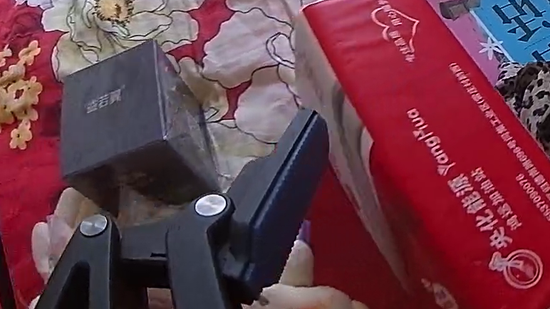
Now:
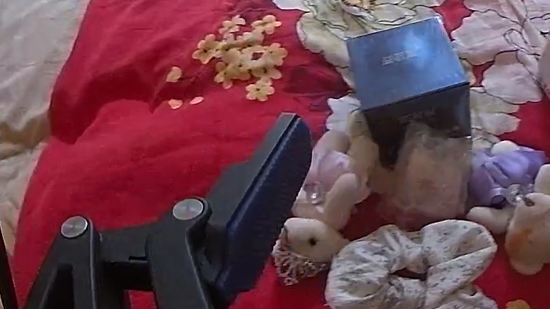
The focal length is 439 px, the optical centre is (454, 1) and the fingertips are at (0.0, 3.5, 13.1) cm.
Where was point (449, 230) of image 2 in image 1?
out of view
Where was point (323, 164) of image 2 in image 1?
[53, 235]
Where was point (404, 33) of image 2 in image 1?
[118, 63]
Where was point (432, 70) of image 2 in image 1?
[137, 118]
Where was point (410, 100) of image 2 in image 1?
[111, 161]
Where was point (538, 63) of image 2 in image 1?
[295, 87]
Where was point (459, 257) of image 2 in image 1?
out of view
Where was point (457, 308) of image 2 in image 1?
out of view
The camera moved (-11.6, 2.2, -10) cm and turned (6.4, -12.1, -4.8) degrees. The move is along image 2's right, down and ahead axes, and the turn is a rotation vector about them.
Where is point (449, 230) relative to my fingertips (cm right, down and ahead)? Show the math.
In image 1: out of view, so can't triangulate
Depth ≈ 24.0 cm
Right of the camera ≈ -0.3 cm
Down from the camera ≈ 13.8 cm
From the fingertips = (right, down, depth) - fingertips = (-0.3, 13.8, 24.0) - (0.0, 3.5, 13.1) = (-0.3, 10.3, 10.9) cm
Would the fingertips close on that exact spot? no
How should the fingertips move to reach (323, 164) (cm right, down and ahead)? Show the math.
In image 1: (53, 235)
Lens distortion: too large to triangulate
Depth ≈ 26.8 cm
Right of the camera ≈ -8.7 cm
Down from the camera ≈ 10.8 cm
From the fingertips = (right, down, depth) - fingertips = (-8.7, 10.8, 26.8) - (0.0, 3.5, 13.1) = (-8.7, 7.3, 13.7) cm
Would the fingertips close on that exact spot? no
